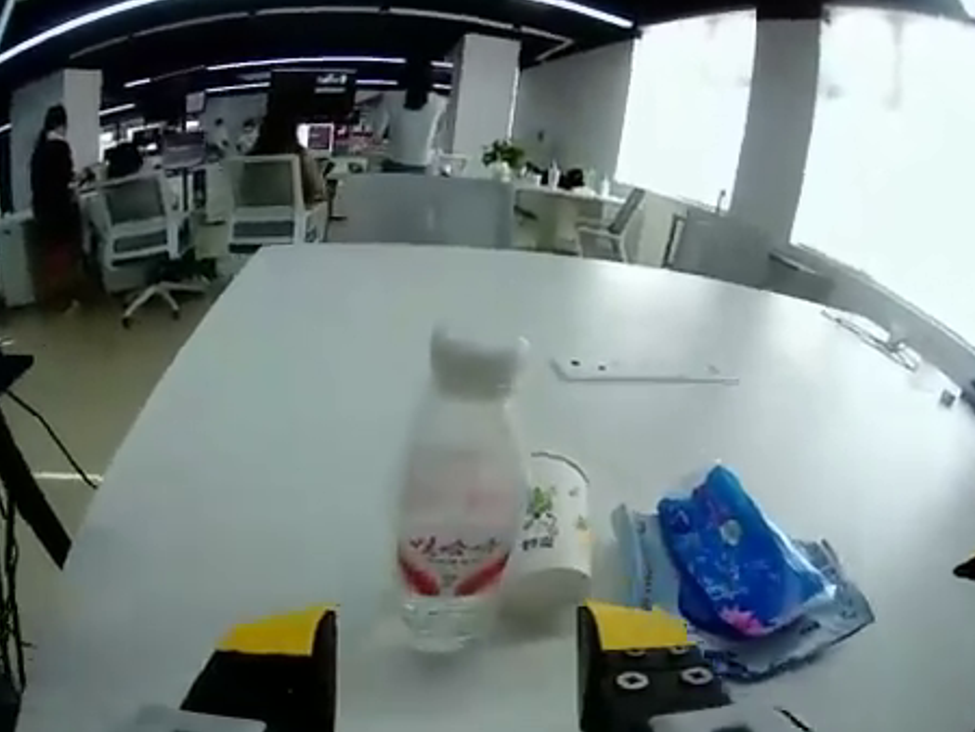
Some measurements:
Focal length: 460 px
Question: distance from camera to the paper cup at 553,555, in centimetres? Leave out the unit.
Answer: 22.5

Question: distance from camera to the bottle at 466,460, in centimetres? Leave out the unit.
Answer: 15.5

Question: Judging by the image, how wide do you think the bottle at 466,460 is, in centimetres? Leave out the unit.
Answer: 4.4

